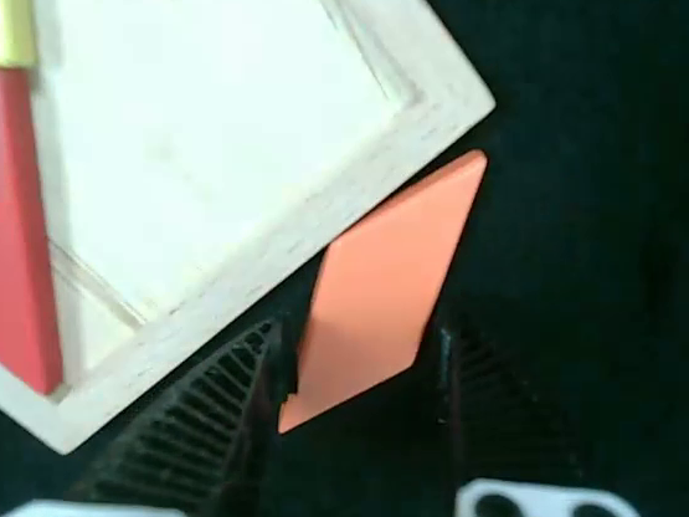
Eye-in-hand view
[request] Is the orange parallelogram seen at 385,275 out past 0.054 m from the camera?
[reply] yep
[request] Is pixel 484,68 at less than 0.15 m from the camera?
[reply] yep
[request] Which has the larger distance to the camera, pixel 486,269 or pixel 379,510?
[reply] pixel 379,510
